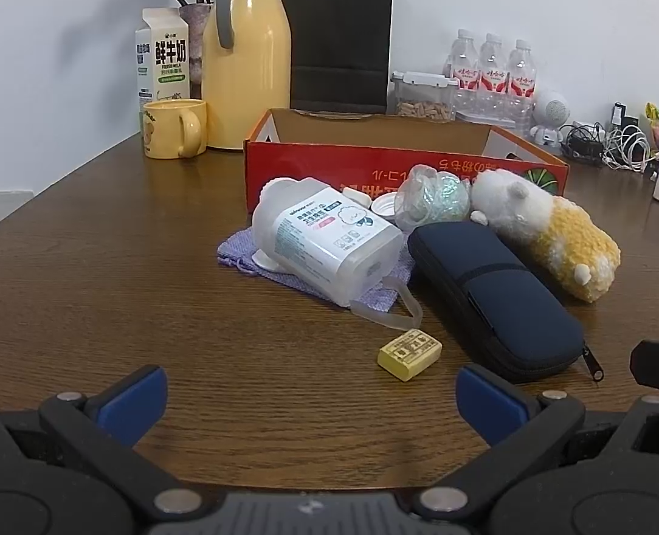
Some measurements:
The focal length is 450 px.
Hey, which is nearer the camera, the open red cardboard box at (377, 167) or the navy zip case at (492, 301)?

I'd say the navy zip case.

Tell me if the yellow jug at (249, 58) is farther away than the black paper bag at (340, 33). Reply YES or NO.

NO.

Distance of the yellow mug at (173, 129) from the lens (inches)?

It's roughly 23.0 in from the lens.

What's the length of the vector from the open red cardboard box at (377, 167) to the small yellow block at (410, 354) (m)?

Best guess: 0.220 m.

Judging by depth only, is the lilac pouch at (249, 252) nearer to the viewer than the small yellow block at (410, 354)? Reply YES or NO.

NO.

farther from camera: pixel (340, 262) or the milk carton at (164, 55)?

It's the milk carton at (164, 55).

